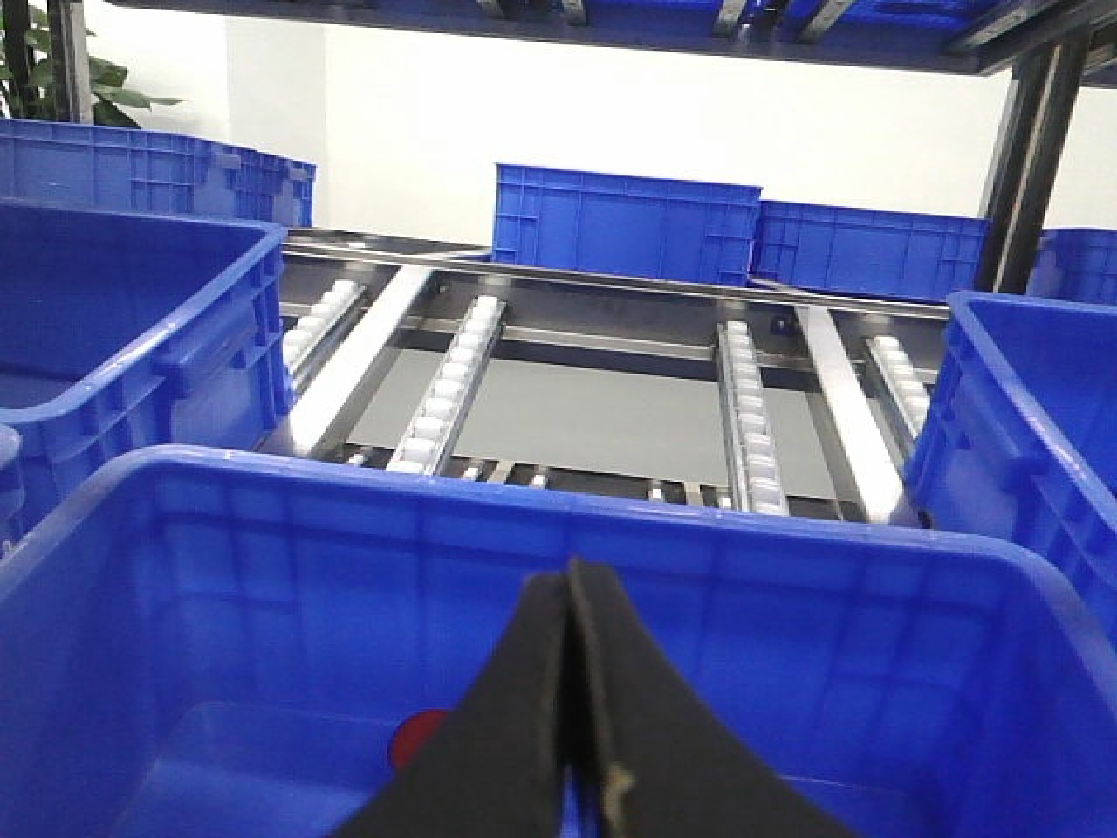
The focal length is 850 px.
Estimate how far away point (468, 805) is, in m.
0.066
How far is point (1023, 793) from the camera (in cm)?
34.8
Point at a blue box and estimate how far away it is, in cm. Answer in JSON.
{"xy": [157, 332], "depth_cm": 50.0}
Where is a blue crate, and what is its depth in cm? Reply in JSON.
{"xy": [653, 227], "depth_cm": 124.7}
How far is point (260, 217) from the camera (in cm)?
154.5
